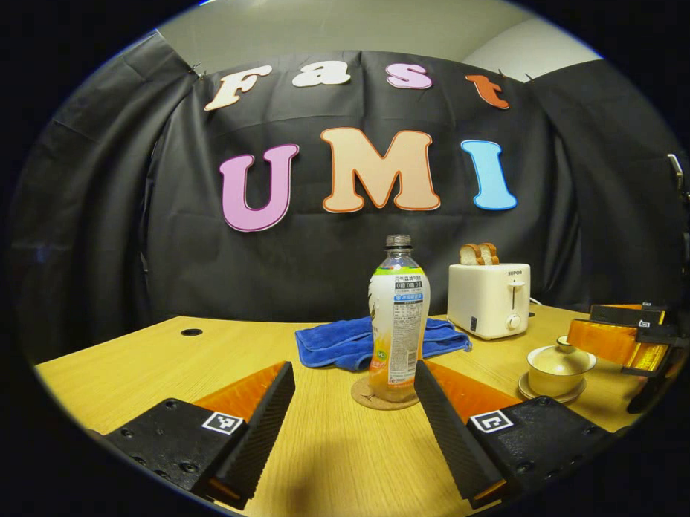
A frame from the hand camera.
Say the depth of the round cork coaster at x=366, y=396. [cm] Roughly 25.8 cm from the viewpoint.
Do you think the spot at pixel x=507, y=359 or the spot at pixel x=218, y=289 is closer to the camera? That would be the spot at pixel x=507, y=359.
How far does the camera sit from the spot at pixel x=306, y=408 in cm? 23.7 cm or so.
